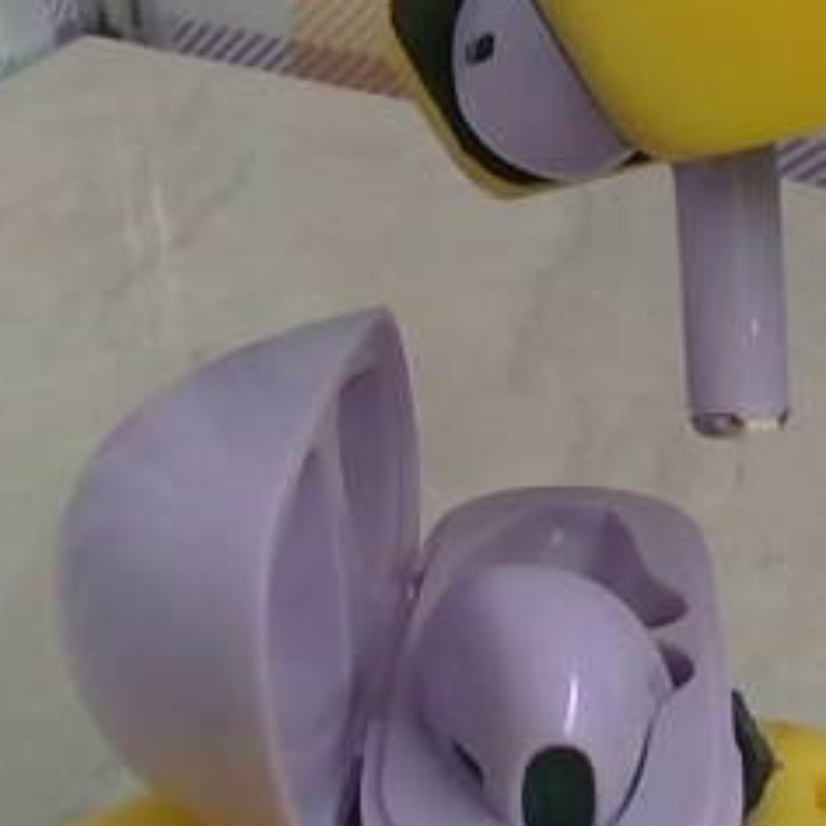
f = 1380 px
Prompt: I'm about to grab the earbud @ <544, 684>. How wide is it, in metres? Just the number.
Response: 0.013

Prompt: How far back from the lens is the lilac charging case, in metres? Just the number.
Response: 0.063

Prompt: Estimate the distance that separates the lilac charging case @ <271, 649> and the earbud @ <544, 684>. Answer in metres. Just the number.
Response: 0.014

